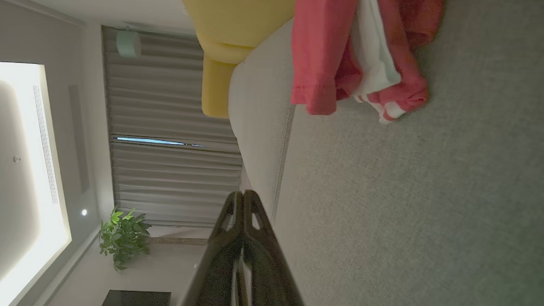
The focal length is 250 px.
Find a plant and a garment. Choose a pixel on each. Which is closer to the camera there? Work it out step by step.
Plant: at (121, 236), depth ~ 326.7 cm
Garment: at (359, 43), depth ~ 15.5 cm
Compare the depths: 15.5 < 326.7
Answer: garment
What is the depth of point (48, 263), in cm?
287.3
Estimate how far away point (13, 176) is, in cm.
250.8
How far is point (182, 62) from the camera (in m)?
3.375
